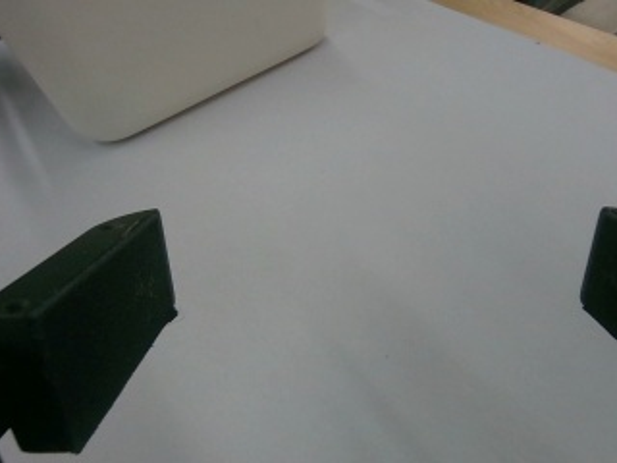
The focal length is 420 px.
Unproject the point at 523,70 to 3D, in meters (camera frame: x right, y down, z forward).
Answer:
(0.180, -0.135, 0.335)

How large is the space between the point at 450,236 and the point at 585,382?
0.326 feet

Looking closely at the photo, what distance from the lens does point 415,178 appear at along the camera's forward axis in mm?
273

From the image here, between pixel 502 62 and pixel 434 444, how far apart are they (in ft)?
1.028

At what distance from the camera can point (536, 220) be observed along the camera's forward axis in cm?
23.7

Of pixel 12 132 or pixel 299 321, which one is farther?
pixel 12 132

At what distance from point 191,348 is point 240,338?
2.5 centimetres

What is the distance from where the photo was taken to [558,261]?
21.9 cm

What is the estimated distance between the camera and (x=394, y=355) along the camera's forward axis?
7.87 inches

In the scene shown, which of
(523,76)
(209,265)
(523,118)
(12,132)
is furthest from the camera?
(12,132)

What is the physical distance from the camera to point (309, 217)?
0.264 m

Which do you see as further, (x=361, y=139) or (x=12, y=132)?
(x=12, y=132)

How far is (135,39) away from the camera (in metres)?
0.293

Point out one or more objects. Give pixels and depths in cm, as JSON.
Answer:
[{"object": "bin", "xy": [159, 58], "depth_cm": 31.0}]

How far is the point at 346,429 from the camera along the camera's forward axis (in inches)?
7.20

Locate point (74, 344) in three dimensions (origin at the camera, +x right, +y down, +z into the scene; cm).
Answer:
(-3.4, 1.7, 6.5)

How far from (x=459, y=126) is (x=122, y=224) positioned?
272 millimetres

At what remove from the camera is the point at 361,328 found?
0.212m
